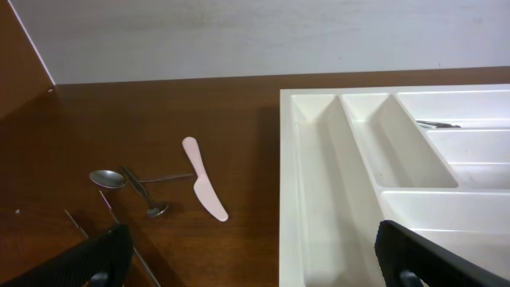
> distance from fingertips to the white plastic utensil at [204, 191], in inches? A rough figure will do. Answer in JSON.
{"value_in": 9}
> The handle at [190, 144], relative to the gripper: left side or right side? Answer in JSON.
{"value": "left"}
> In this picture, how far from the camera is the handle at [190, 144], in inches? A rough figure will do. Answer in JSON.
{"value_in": 16}
